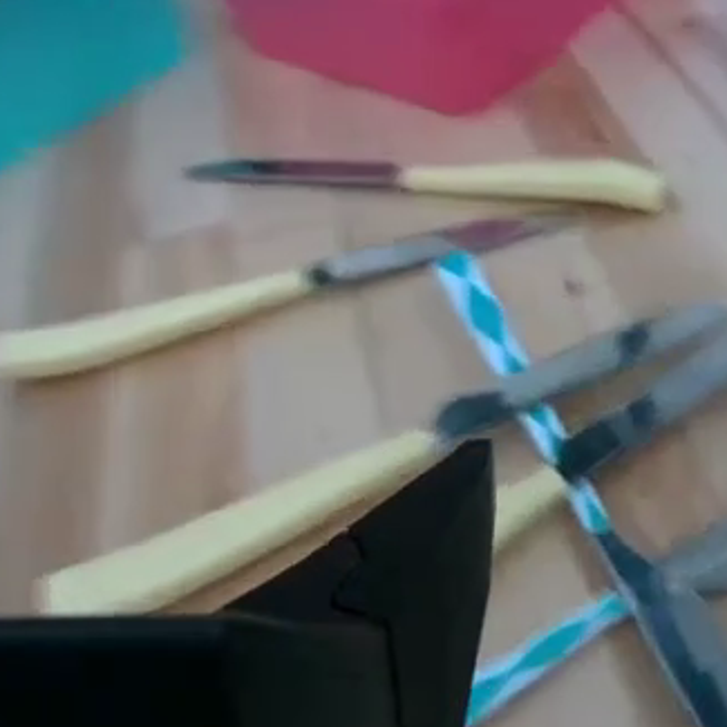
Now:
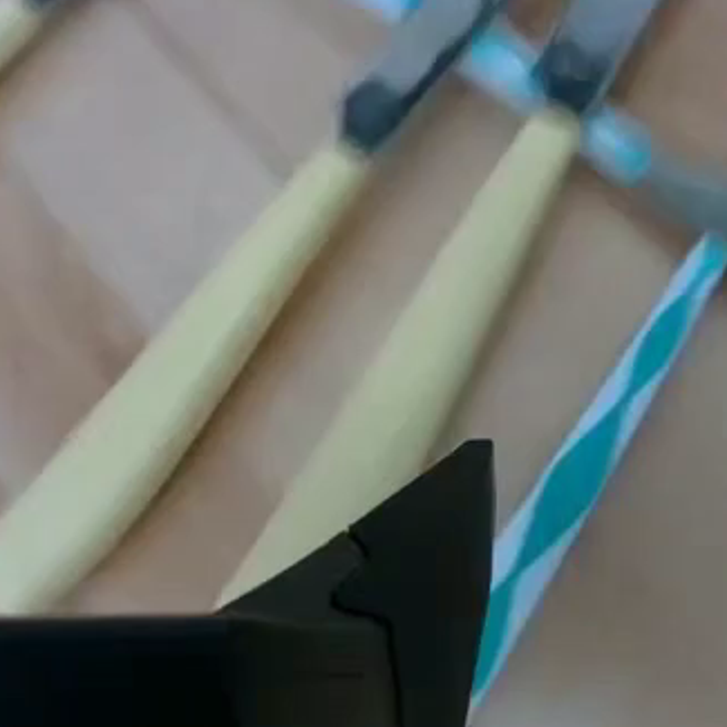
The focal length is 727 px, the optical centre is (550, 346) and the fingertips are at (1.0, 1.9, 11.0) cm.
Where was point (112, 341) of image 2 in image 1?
[227, 487]
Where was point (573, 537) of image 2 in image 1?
out of view
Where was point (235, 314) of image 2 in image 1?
[319, 498]
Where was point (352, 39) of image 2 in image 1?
[467, 376]
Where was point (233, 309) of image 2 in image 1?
[319, 495]
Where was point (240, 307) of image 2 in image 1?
[325, 495]
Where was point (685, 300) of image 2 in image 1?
[585, 625]
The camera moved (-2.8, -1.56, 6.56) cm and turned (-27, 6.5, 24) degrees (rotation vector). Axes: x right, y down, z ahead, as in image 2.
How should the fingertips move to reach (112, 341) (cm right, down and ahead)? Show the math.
Same point in image 1: (227, 487)
Lens distortion: small
With the camera's turn undone = (227, 487) rotated by (27, -6.5, -24) degrees = (150, 290)
Shift in y = 290 − 341 = -51 px
Pixels from centre = 290 − 346 = -56 px
Depth = (focal length × move down − pixels from centre × move ahead) / shift = (727 × (-1.56) − (-56) × 6.56) / (-51) = (-1134.12 − (-367.36)) / (-51) = -766.76 / (-51) = 15.0 cm
Right of the camera = (x − centre x) × depth / focal length = (112 − 550) × 15.0 / 727 = -9.0 cm
Down from the camera = (y − centre y) × depth / focal length = (341 − 346) × 15.0 / 727 = -0.1 cm
Offset = (right, down, depth) − fingertips = (-9.0, -0.1, 15.0) − (1.0, 1.9, 11.0) = (-10.0, -2.0, 4.0) cm
Between the fingers? no
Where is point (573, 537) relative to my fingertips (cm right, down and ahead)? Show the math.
Same point in image 1: out of view, so can't triangulate
Estimated depth ≈ 12.4 cm
Right of the camera = (x − centre x) × depth / focal length = (573 − 550) × 12.4 / 727 = 0.4 cm
Down from the camera = (y − centre y) × depth / focal length = (537 − 346) × 12.4 / 727 = 3.3 cm
Offset = (right, down, depth) − fingertips = (0.4, 3.3, 12.4) − (1.0, 1.9, 11.0) = (-0.6, 1.4, 1.4) cm
Between the fingers? maybe
